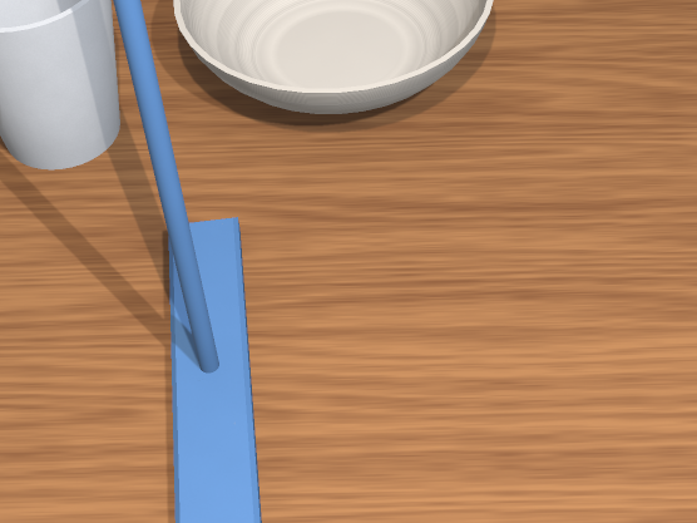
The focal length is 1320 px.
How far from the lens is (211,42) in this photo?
635mm

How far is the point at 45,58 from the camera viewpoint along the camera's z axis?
55.3 cm

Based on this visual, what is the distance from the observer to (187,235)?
456 mm

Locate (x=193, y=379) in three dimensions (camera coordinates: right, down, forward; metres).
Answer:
(-0.060, 0.045, 0.511)

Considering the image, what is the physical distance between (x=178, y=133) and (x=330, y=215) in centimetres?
9.2

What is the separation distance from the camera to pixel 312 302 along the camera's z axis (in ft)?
1.799

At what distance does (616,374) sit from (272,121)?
21.0cm

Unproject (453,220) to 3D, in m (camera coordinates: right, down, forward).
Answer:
(0.046, -0.018, 0.575)

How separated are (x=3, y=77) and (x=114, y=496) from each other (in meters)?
0.188

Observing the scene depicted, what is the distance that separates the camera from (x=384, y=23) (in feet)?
2.174

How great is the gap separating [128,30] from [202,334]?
0.468 feet

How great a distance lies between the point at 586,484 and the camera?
0.482 m

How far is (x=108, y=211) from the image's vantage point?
59.1 centimetres

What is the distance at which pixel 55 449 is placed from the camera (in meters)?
0.507
